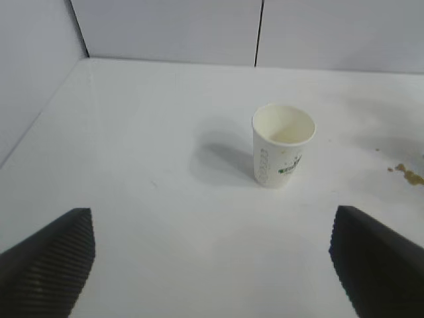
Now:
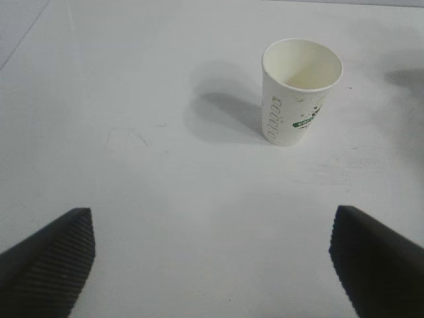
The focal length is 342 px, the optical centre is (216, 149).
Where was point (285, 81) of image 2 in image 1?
[270, 137]
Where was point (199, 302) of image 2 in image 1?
out of view
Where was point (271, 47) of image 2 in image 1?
[260, 110]
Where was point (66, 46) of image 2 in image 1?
[90, 103]
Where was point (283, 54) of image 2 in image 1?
[270, 115]
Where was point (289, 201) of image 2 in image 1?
[276, 236]
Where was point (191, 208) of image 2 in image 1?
[194, 240]
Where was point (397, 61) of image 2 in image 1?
[368, 119]
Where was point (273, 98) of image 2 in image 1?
[262, 150]
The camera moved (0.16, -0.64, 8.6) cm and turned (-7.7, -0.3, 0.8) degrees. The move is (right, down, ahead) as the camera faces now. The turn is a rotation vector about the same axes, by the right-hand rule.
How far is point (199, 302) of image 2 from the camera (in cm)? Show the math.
In image 1: out of view, so can't triangulate
Depth ~ 32.6 cm
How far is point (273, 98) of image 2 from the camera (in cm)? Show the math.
In image 1: (262, 150)
Lens distortion: small
Corrected for the turn = (262, 150) rotated by (7.7, 0.3, -0.8) degrees = (264, 103)
Shift in x = 264 - 273 = -9 px, too small to triangulate
Depth ~ 36.0 cm
